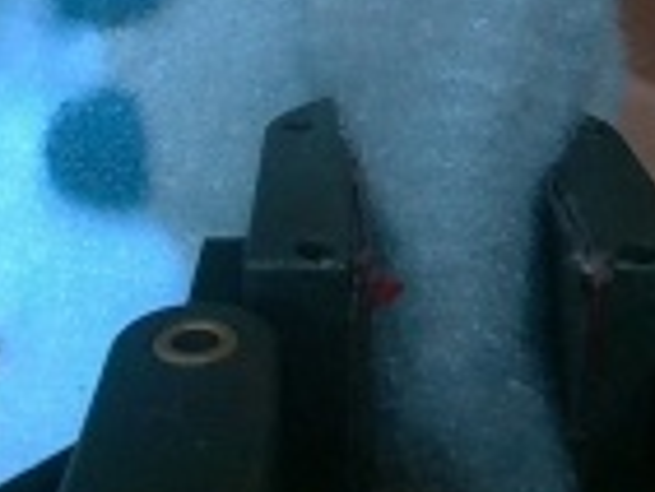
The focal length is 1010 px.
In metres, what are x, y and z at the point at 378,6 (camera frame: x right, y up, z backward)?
(0.005, 0.023, -0.095)

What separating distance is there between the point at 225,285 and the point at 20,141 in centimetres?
4.1

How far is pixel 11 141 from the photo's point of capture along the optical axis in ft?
0.373

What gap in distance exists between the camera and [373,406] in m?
0.081

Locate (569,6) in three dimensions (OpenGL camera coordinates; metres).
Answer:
(0.022, 0.021, -0.088)

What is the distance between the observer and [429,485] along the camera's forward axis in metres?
0.079

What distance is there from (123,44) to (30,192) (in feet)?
0.061

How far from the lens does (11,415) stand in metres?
0.103

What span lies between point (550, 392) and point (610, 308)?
0.010m

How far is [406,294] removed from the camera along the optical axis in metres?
0.083

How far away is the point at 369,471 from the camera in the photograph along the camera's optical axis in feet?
0.265

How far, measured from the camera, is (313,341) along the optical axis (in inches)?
2.90

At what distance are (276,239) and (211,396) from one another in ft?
0.052

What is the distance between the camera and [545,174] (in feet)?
0.284

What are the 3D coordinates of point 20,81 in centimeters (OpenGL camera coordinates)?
(-3.4, 1.8, -11.1)

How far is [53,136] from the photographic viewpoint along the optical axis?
10.7 centimetres

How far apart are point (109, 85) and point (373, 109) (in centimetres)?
2.9
